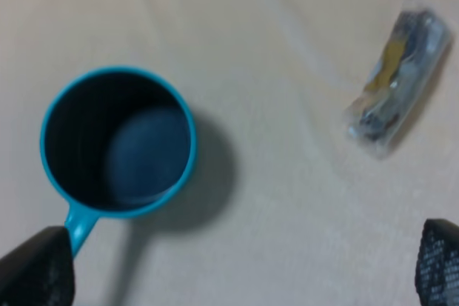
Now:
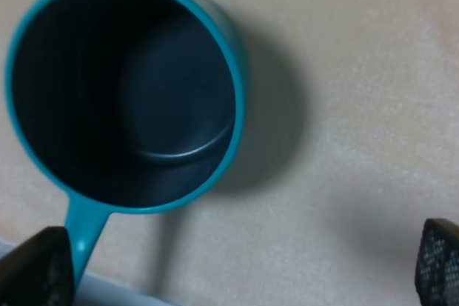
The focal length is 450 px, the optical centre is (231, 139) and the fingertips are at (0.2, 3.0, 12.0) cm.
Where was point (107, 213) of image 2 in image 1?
[96, 217]
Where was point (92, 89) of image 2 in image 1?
[88, 148]
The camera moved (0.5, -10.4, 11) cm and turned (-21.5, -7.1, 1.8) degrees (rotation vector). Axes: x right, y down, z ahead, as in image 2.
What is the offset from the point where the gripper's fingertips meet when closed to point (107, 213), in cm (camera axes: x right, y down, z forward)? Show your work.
In image 1: (96, 217)
Lens distortion: small
Corrected for the turn = (96, 217) rotated by (21.5, 7.1, -1.8) degrees = (155, 49)
Parallax in y = 49 - 213 = -164 px
Pixels from centre = 49 - 139 = -90 px
Depth = (focal length * move down - pixels from centre * move ahead) / parallax = (450 * (-10.4) - (-90) * 11) / (-164) = (-4680 - (-990)) / (-164) = -3690 / (-164) = 22.5 cm
Right of the camera = (x - centre x) * depth / focal length = (107 - 231) * 22.5 / 450 = -6.2 cm
Down from the camera = (y - centre y) * depth / focal length = (213 - 139) * 22.5 / 450 = 3.7 cm
From the fingertips = (right, down, depth) - fingertips = (-6.2, 3.7, 22.5) - (0.2, 3.0, 12.0) = (-6.4, 0.7, 10.5) cm
Between the fingers? no
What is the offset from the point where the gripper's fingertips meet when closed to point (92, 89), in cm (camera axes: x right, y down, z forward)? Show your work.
In image 1: (88, 148)
Lens distortion: small
Corrected for the turn = (88, 148) rotated by (21.5, 7.1, -1.8) degrees = (139, -22)
Parallax in y = -22 - 89 = -111 px
Pixels from centre = -22 - 139 = -161 px
Depth = (focal length * move down - pixels from centre * move ahead) / parallax = (450 * (-10.4) - (-161) * 11) / (-111) = (-4680 - (-1771)) / (-111) = -2909 / (-111) = 26.2 cm
Right of the camera = (x - centre x) * depth / focal length = (92 - 231) * 26.2 / 450 = -8.1 cm
Down from the camera = (y - centre y) * depth / focal length = (89 - 139) * 26.2 / 450 = -2.9 cm
From the fingertips = (right, down, depth) - fingertips = (-8.1, -2.9, 26.2) - (0.2, 3.0, 12.0) = (-8.3, -5.9, 14.2) cm
Between the fingers? no
